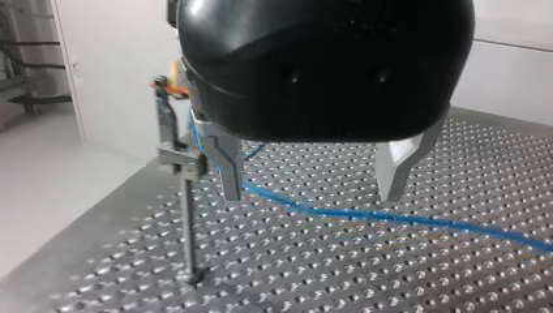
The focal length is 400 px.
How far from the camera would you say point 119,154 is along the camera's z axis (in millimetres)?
1743

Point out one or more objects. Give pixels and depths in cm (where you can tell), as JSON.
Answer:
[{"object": "thin post", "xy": [189, 228], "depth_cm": 30.0}, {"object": "grey clip", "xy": [178, 158], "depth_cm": 26.0}, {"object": "blue cable", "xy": [391, 218]}]

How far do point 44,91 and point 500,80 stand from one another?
196.7cm

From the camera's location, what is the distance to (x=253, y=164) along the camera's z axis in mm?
485

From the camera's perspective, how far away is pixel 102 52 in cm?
150.2

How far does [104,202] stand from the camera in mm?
401

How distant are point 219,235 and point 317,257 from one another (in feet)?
0.31

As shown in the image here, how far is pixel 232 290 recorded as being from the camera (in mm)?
322

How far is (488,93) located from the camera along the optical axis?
964mm

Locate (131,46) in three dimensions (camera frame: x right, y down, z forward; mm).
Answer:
(-538, -431, 1441)

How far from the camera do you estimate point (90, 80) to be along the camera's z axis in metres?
1.59

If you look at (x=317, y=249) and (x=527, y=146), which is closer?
(x=317, y=249)

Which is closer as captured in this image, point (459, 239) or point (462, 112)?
point (459, 239)

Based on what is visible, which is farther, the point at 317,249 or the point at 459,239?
the point at 459,239

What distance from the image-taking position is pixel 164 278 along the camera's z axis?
326 mm

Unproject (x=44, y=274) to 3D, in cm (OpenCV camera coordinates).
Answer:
(-18.8, 8.8, 31.9)

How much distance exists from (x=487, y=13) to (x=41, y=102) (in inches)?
74.66

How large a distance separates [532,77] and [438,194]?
652 mm
